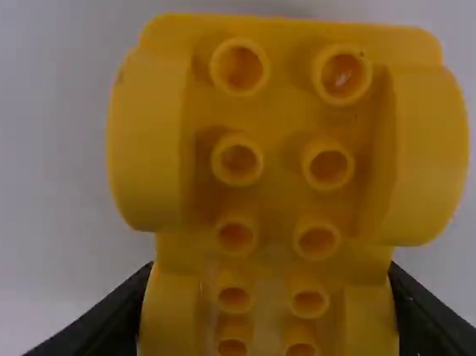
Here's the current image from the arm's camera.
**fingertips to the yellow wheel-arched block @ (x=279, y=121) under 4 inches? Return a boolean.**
True

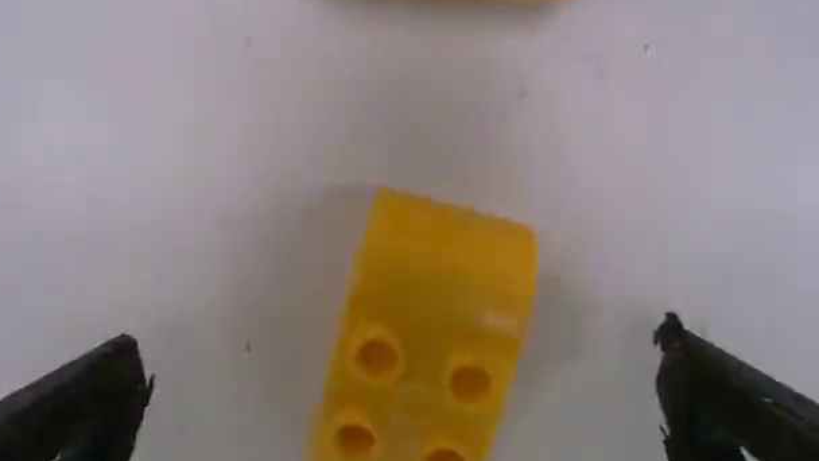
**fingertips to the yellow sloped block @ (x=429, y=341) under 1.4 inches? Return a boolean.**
True

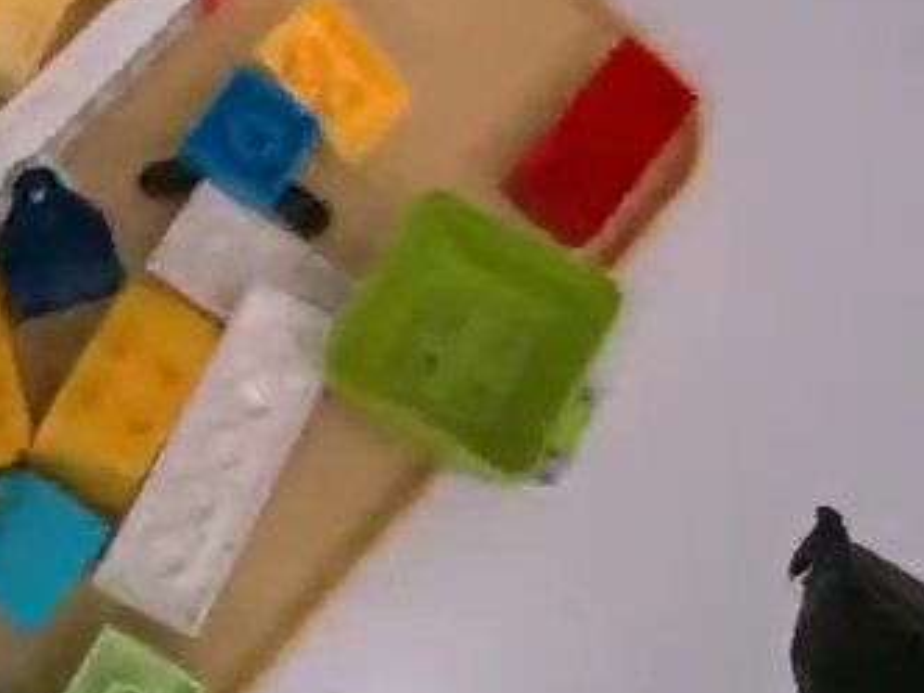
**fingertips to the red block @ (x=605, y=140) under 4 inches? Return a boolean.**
False

